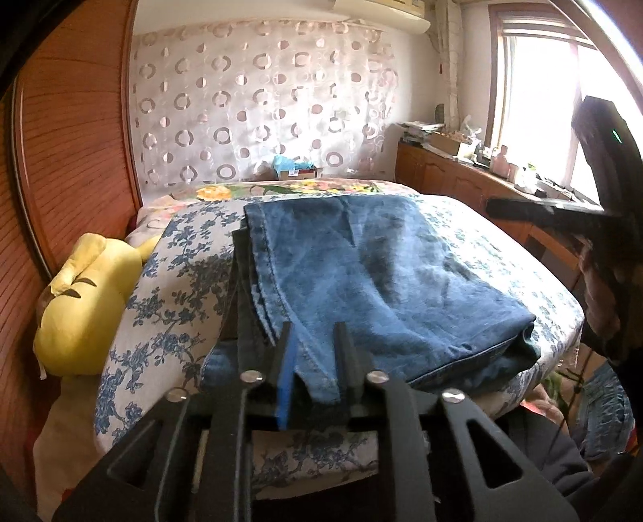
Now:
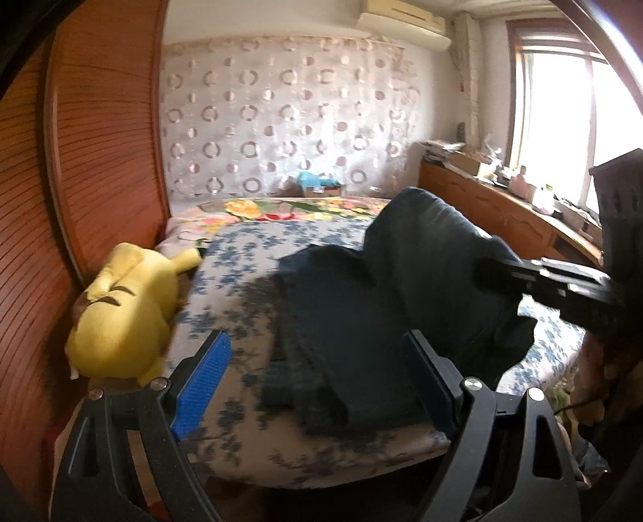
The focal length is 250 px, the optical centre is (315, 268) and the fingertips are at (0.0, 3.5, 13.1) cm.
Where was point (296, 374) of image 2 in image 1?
[246, 354]
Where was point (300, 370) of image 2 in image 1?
[251, 350]
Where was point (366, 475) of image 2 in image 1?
[336, 482]
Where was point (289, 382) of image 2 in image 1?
[236, 366]
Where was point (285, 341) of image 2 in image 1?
[239, 315]
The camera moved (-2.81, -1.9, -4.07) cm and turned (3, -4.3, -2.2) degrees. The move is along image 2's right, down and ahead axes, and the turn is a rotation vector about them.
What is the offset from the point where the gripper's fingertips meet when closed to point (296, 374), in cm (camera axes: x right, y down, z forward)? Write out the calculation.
In image 1: (246, 354)
Lens distortion: too large to triangulate
Depth by eye: about 20.5 cm
Right of the camera: about -1.6 cm
Down from the camera: about 9.2 cm
From the fingertips = (right, down, depth) - fingertips = (-1.6, 9.2, 20.5) - (0.0, 3.5, 13.1) = (-1.6, 5.7, 7.4) cm
Would closing now pinch that exact spot? no
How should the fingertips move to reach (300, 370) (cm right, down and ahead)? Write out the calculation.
In image 1: (251, 350)
Lens distortion: too large to triangulate
Depth by eye: about 20.8 cm
Right of the camera: about -1.3 cm
Down from the camera: about 9.0 cm
From the fingertips = (right, down, depth) - fingertips = (-1.3, 9.0, 20.8) - (0.0, 3.5, 13.1) = (-1.3, 5.5, 7.7) cm
Would closing now pinch that exact spot? no
